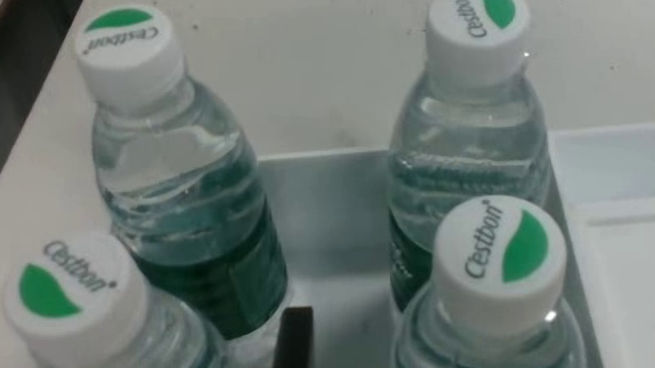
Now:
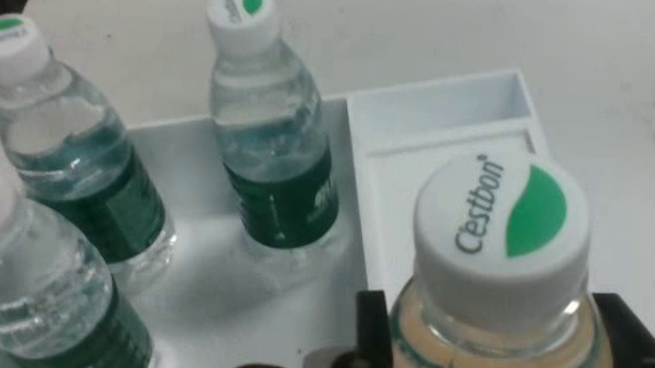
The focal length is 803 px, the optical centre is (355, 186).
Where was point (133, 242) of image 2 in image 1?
[251, 315]
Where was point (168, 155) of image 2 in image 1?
[294, 196]
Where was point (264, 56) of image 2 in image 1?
[498, 87]
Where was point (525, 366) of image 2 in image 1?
out of view
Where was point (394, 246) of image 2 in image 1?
[645, 365]
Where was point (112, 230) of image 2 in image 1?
[229, 301]
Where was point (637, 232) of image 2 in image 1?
out of view
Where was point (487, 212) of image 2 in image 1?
moved
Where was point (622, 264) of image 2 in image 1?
out of view
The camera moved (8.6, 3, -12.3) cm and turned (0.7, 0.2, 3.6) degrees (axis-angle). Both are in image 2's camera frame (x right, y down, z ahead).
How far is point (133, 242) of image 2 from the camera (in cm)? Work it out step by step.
In image 1: (251, 315)
Lens distortion: small
Without the rotation = (251, 315) rotated by (-0.7, -0.2, -3.6) degrees = (257, 332)
Shift in x = 257 - 133 = 124 px
Pixels from centre = 257 - 355 = -98 px
Depth = (focal length * move right - pixels from centre * move ahead) / shift = (803 * 8.6 - (-98) * (-12.3)) / 124 = (6905.8 - 1205.4) / 124 = 5700.4 / 124 = 46.0 cm
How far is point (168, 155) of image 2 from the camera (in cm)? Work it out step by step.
In image 1: (294, 196)
Lens distortion: small
Without the rotation = (294, 196) rotated by (-0.7, -0.2, -3.6) degrees = (292, 210)
Shift in x = 292 - 168 = 124 px
Pixels from centre = 292 - 355 = -63 px
Depth = (focal length * move right - pixels from centre * move ahead) / shift = (803 * 8.6 - (-63) * (-12.3)) / 124 = (6905.8 - 774.9) / 124 = 6130.9 / 124 = 49.4 cm
